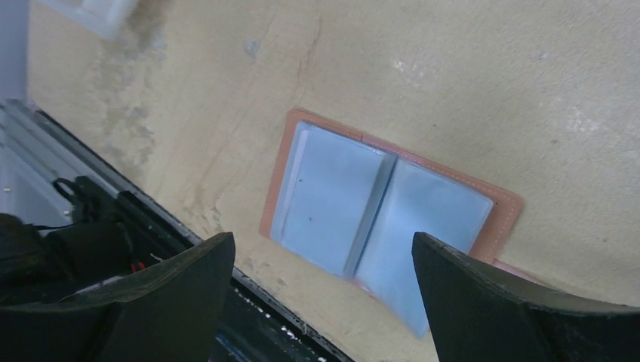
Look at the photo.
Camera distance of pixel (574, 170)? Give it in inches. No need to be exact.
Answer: Somewhere near 7 in.
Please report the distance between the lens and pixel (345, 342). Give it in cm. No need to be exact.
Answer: Roughly 26 cm.
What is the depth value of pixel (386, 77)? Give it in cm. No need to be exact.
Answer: About 20 cm from the camera.
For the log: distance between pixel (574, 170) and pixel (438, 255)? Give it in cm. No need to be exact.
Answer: They're about 11 cm apart.
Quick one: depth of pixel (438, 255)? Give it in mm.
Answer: Approximately 116 mm.
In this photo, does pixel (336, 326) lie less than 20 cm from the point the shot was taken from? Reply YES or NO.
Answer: NO
